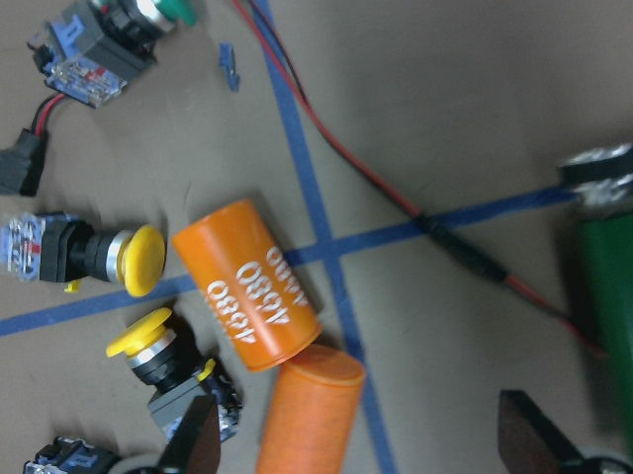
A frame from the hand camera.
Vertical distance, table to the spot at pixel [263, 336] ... 4.0 centimeters
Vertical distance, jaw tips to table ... 10.8 centimeters
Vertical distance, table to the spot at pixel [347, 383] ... 3.4 centimeters
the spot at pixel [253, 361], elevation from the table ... 3.7 centimeters
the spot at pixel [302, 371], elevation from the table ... 3.5 centimeters
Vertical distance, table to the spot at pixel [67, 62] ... 3.5 centimeters
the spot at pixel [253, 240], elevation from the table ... 3.4 centimeters
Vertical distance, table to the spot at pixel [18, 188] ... 1.6 centimeters
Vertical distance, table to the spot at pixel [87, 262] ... 2.7 centimeters
